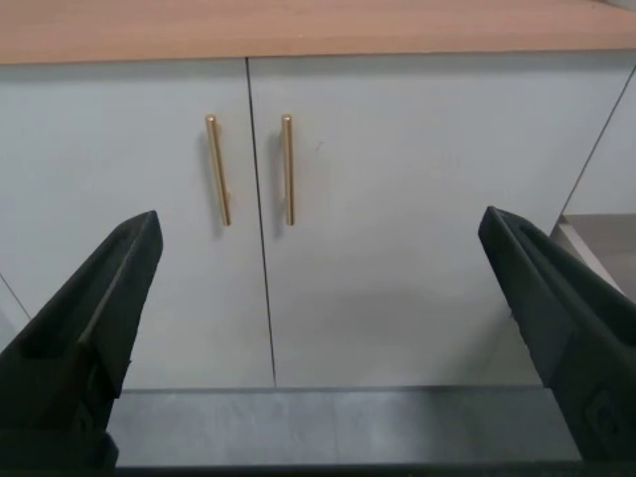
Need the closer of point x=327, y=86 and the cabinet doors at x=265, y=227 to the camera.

Point x=327, y=86 is closest.

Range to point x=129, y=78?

Roughly 16.0 in from the viewpoint.

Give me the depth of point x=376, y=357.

29.8 in or so.

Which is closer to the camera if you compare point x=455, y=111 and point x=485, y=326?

That would be point x=455, y=111.

